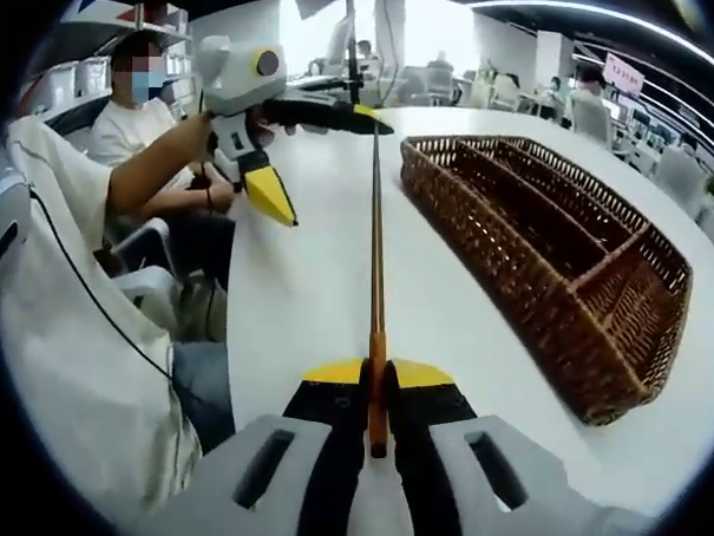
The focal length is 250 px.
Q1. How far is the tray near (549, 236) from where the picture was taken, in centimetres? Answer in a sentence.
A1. In this image, the depth of the tray near (549, 236) is roughly 18.5 cm.

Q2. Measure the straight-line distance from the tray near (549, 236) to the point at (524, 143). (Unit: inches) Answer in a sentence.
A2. Measured in 3D, the distance from the tray near (549, 236) to the point at (524, 143) is 9.3 in.

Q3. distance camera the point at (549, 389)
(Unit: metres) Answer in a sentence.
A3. Relative to the camera, the point at (549, 389) sits at a depth of 0.112 m.

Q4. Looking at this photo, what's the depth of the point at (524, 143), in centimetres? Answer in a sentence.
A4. From the viewpoint of this photo, the point at (524, 143) is 30.8 cm away.

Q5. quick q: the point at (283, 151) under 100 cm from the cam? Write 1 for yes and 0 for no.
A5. 1

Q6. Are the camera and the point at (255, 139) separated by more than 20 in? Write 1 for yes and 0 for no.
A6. 0

